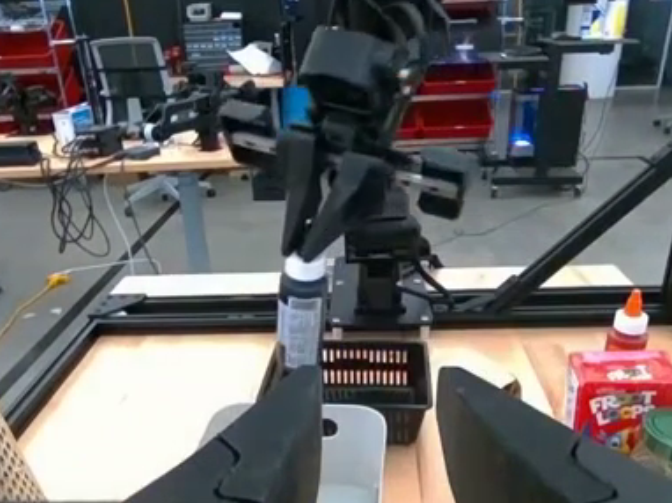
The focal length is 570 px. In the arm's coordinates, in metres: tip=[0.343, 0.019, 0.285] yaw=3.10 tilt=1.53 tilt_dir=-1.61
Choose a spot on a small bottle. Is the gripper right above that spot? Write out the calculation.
Small bottle: at (303, 324)
Where the gripper would land: below the picture
Gap right in the picture ≈ -0.037 m
Gap up in the picture ≈ 0.309 m
Picture right, in the arm's axes = (cos(yaw), sin(yaw)) = (cos(3.10), sin(3.10)) = (-0.999, 0.042)
Picture up, in the arm's axes = (-sin(yaw), cos(yaw)) = (-0.042, -0.999)
Move = gap right × picture right + gap up × picture up = -0.037 × (-0.999, 0.042) + 0.309 × (-0.042, -0.999) = (0.024, -0.310) m
Target = tip + move = (0.343, 0.019) + (0.024, -0.310) = (0.367, -0.291) m
Length of the move = √(0.024² + (-0.310)²) = 0.311 m
Lined up (within 0.02 m)? 0.311 ≥ 0.02, so no
